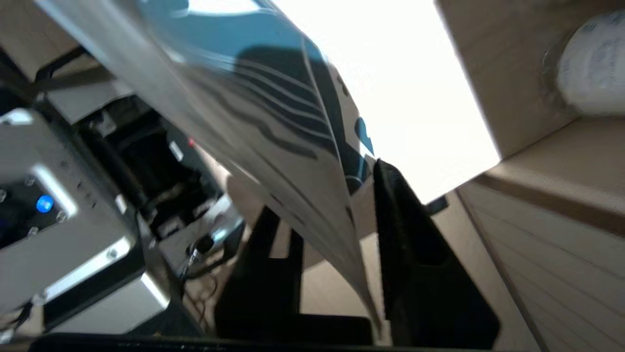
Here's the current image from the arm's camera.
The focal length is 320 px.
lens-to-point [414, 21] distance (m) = 0.225
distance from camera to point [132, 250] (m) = 0.391
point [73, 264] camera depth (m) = 0.290
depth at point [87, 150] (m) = 0.405
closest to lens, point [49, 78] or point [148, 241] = point [148, 241]
